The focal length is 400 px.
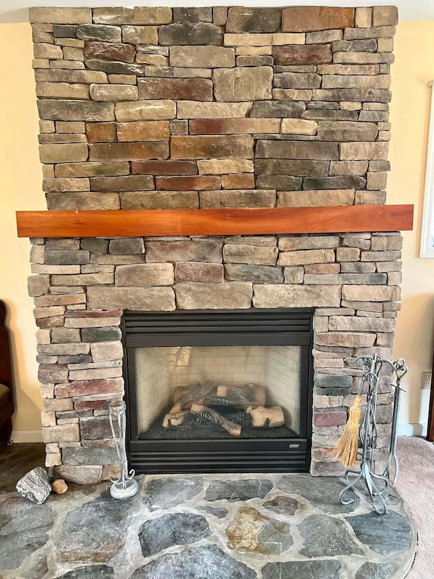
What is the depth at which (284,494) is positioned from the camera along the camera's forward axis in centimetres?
195

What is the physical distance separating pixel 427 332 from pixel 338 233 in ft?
3.57

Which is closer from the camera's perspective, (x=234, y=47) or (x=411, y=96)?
(x=234, y=47)

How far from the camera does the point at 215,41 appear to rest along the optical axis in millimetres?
1826

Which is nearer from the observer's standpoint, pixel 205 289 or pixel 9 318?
pixel 205 289

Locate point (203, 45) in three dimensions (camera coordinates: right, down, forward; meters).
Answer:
(-0.06, -1.12, 1.82)

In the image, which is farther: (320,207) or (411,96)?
(411,96)

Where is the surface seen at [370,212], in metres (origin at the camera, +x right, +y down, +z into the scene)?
(0.73, -0.37, 1.87)

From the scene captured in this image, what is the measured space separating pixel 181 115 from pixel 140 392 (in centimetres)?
142

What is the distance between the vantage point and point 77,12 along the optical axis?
1.80m

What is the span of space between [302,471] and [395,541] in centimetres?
55

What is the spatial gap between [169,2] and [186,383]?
6.13 feet

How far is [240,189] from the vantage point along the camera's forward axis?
6.25ft

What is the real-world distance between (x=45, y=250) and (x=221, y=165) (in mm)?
941

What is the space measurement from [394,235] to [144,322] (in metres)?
1.31

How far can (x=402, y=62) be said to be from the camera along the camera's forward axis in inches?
88.7

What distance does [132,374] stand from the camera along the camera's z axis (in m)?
2.08

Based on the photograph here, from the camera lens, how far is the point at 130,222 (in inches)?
73.3

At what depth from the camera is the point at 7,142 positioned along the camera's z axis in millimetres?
2240

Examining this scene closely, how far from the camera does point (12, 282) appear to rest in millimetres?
2381

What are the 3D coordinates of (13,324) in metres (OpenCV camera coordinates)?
(-1.24, 0.22, 2.42)
